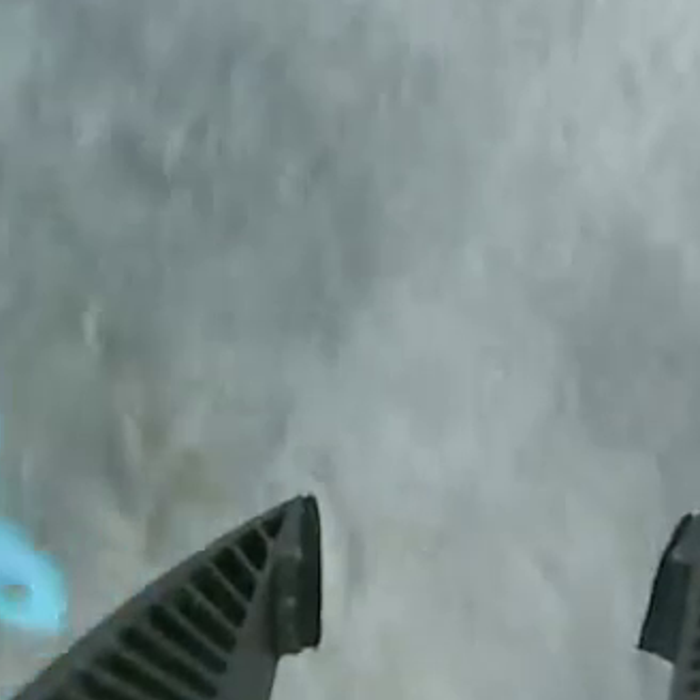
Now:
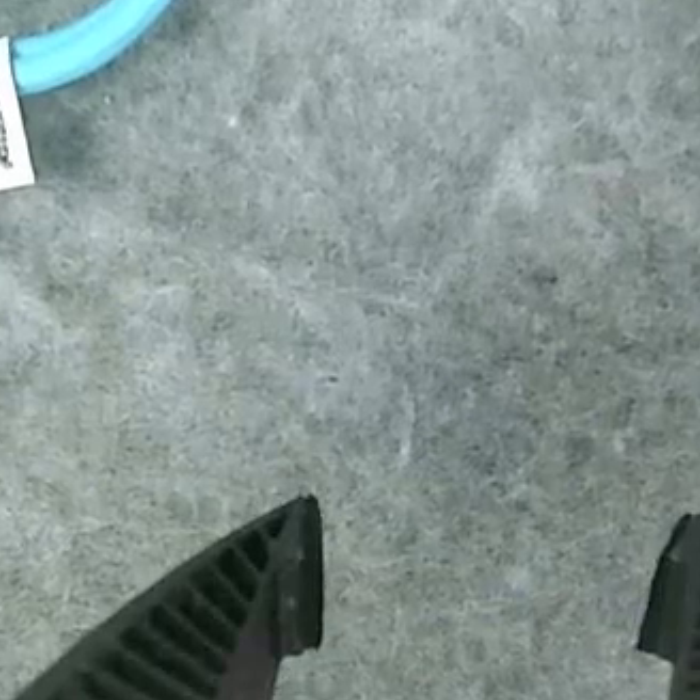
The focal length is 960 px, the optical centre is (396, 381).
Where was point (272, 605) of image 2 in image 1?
on the gripper
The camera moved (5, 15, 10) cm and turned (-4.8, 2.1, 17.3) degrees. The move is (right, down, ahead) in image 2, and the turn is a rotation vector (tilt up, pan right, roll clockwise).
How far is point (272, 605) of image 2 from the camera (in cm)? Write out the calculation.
Same point in image 1: it moves with the camera, so can't triangulate
Estimated depth ~ 11.4 cm
